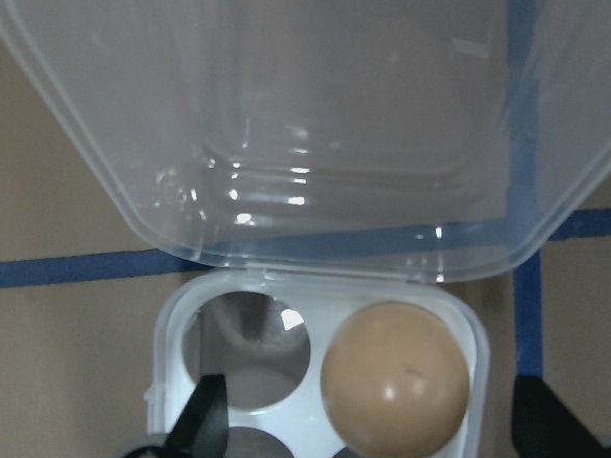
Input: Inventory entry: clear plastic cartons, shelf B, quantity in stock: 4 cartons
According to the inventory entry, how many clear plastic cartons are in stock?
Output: The inventory entry lists 4 cartons in stock.
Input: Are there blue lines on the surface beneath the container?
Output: Yes, there are.
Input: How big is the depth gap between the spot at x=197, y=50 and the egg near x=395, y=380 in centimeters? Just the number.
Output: 4.2
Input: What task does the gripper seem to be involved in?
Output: It seems to be putting an egg into a plastic carton or taking one out.
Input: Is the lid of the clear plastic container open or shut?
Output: It is open.
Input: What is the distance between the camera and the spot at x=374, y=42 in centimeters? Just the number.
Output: 16.5
